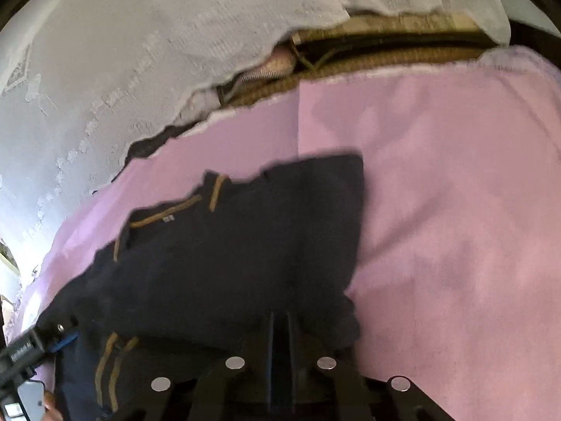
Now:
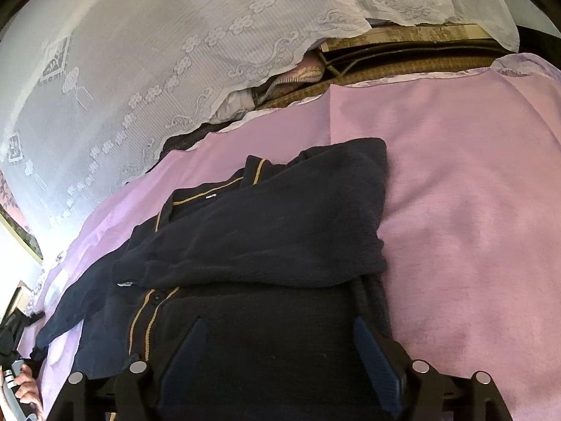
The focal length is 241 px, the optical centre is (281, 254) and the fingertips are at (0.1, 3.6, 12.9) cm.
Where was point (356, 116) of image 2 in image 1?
[329, 121]
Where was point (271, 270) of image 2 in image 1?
[226, 336]
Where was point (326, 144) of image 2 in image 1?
[292, 160]
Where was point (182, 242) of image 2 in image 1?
[137, 280]
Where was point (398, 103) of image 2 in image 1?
[379, 104]
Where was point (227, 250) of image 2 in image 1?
[182, 299]
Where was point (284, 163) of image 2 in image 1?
[246, 180]
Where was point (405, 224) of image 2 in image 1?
[386, 271]
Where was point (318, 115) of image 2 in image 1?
[285, 119]
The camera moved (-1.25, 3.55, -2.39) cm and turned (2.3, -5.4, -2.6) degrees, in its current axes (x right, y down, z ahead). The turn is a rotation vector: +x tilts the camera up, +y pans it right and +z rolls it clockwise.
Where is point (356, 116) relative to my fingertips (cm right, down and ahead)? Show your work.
In image 1: (329, 121)
Lens distortion: too large to triangulate
Depth: about 22.2 cm
Right of the camera: about 8.2 cm
Down from the camera: about -15.0 cm
From the fingertips = (right, down, depth) - fingertips = (8.2, -15.0, 22.2) - (0.1, 3.6, 12.9) = (8.1, -18.6, 9.3) cm
Between the fingers? no
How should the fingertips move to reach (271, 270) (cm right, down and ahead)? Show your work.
In image 1: (226, 336)
Lens distortion: small
Corrected for the turn = (226, 336) rotated by (-2.3, 5.4, 2.6) degrees = (245, 343)
Shift in y = 343 - 270 = 73 px
Pixels from centre = 343 - 254 = 89 px
Depth = (focal length * move down - pixels from centre * move ahead) / shift = (241 * 3.55 - 89 * (-2.39)) / 73 = (855.55 - (-212.71)) / 73 = 1068.26 / 73 = 14.6 cm
Right of the camera = (x - centre x) * depth / focal length = (271 - 281) * 14.6 / 241 = -0.6 cm
Down from the camera = (y - centre y) * depth / focal length = (270 - 254) * 14.6 / 241 = 1.0 cm
From the fingertips = (right, down, depth) - fingertips = (-0.6, 1.0, 14.6) - (0.1, 3.6, 12.9) = (-0.7, -2.6, 1.7) cm
Between the fingers? no
